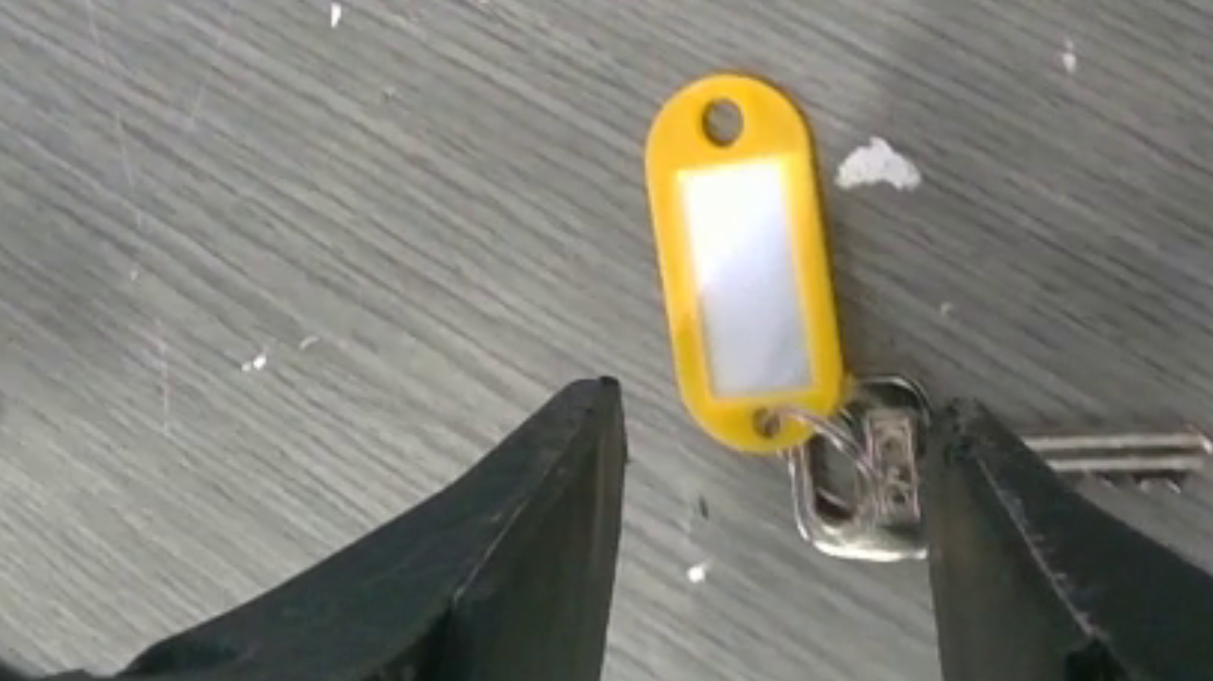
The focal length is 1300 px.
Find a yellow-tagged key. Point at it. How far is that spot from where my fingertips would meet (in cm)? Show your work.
Where the fingertips would meet: pixel (767, 427), depth ≈ 14.9 cm
Yellow-tagged key: pixel (727, 156), depth ≈ 16.5 cm
Forward = object depth - fingertip depth = 16.5 - 14.9 = 1.6 cm
Right of the fingertips ≈ -0.5 cm
Down from the fingertips ≈ -3.2 cm
Total distance = √(forward² + right² + down²) = √(1.6² + (-0.5)² + (-3.2)²) = 3.6 cm
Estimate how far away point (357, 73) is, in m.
0.18
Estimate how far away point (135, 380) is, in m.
0.21
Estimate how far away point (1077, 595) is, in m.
0.09
